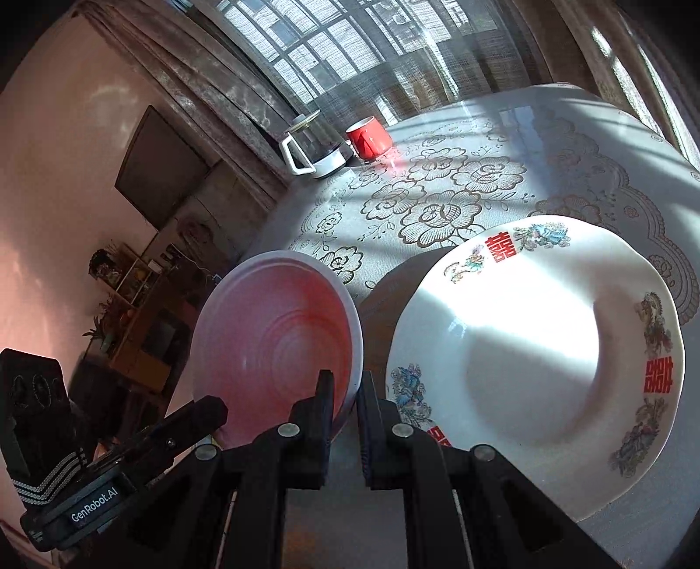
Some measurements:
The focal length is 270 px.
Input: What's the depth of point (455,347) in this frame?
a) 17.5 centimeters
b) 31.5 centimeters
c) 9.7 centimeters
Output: a) 17.5 centimeters
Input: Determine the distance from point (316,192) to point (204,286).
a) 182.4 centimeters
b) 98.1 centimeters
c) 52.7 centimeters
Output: a) 182.4 centimeters
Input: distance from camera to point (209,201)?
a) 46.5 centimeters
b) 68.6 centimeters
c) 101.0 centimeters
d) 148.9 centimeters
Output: d) 148.9 centimeters
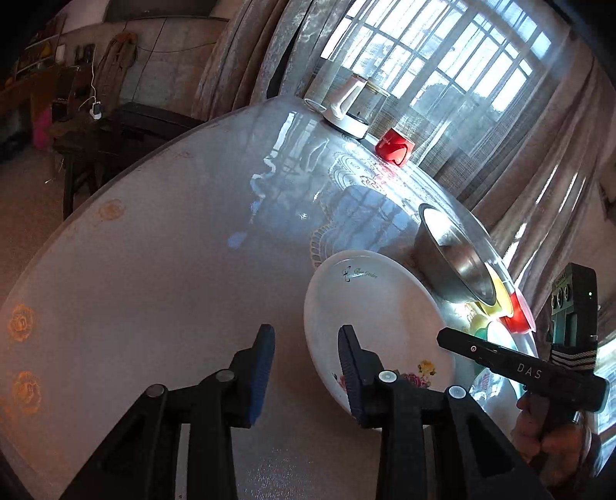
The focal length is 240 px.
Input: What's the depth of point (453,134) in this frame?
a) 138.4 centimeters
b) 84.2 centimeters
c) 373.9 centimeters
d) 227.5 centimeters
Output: b) 84.2 centimeters
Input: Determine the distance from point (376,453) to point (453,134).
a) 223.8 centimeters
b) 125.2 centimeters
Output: b) 125.2 centimeters
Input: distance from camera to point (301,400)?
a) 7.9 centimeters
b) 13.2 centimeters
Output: b) 13.2 centimeters
